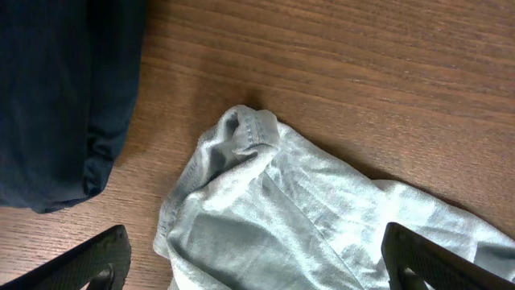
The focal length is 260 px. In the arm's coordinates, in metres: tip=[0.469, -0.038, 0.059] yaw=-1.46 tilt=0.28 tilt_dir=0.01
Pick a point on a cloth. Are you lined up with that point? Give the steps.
Cloth: at (276, 217)
Spot straight below the gripper: (254, 184)
Gap right in the image ≈ 0.014 m
Gap up in the image ≈ -0.022 m
Image right, in the arm's axes = (cos(yaw), sin(yaw)) = (cos(-1.46), sin(-1.46)) = (0.111, -0.994)
Image up, in the arm's axes = (-sin(yaw), cos(yaw)) = (0.994, 0.111)
Move = gap right × image right + gap up × image up = 0.014 × (0.111, -0.994) + (-0.022) × (0.994, 0.111) = (-0.020, -0.016) m
Goal = tip + move = (0.469, -0.038) + (-0.020, -0.016) = (0.449, -0.054) m
Distance to move = √((-0.020)² + (-0.016)²) = 0.026 m
Lined up (within 0.02 m)? 0.026 ≥ 0.02, so no
